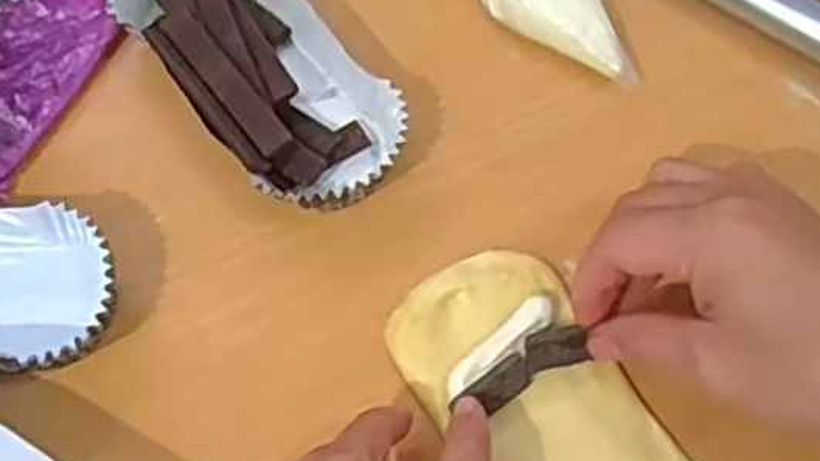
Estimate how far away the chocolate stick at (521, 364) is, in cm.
35.0
